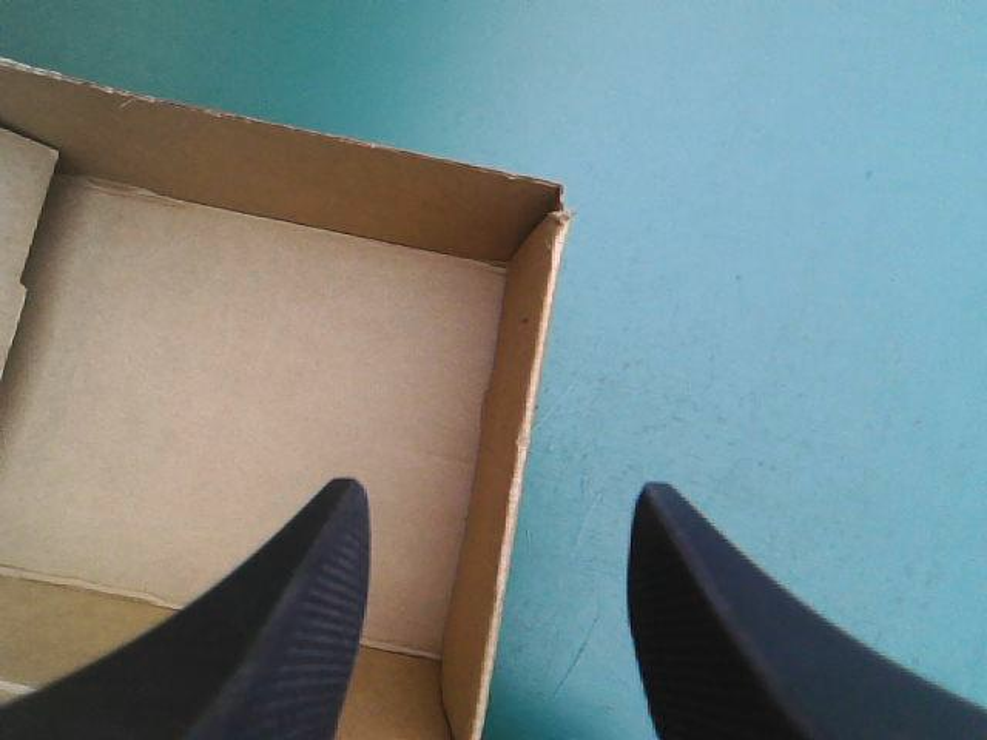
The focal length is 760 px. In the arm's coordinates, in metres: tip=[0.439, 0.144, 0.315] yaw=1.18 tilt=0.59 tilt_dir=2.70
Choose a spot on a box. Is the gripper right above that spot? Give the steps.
Box: at (272, 309)
Where the gripper would land: (474, 520)
Offset right in the picture ≈ -0.096 m
Offset up in the picture ≈ 0.094 m
Picture right, in the arm's axes = (cos(yaw), sin(yaw)) = (cos(1.18), sin(1.18)) = (0.381, 0.925)
Picture up, in the arm's axes = (-sin(yaw), cos(yaw)) = (-0.925, 0.381)
Move = offset right × picture right + offset up × picture up = -0.096 × (0.381, 0.925) + 0.094 × (-0.925, 0.381) = (-0.124, -0.053) m
Goal = tip + move = (0.439, 0.144) + (-0.124, -0.053) = (0.315, 0.091) m
Length of the move = √((-0.124)² + (-0.053)²) = 0.135 m
Lined up (within 0.02 m)? 0.135 ≥ 0.02, so no
